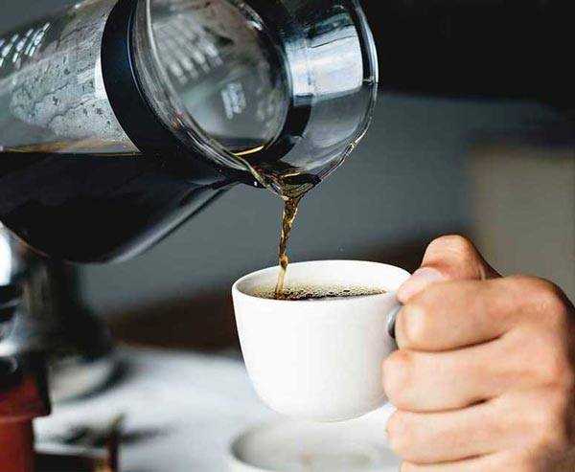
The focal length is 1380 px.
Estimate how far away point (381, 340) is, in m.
0.566
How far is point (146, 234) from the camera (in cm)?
70.6
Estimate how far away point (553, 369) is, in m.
0.539
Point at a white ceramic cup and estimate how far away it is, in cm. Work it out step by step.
Location: (319, 339)
Endpoints: (258, 393), (398, 268)
Size in pixels = √((398 − 258)² + (393 − 268)²) = 188 px
True size ≈ 7.7 cm
Distance = focal length × true size ÷ size in pixels = 1380 × 7.7 ÷ 188 = 56.5 cm
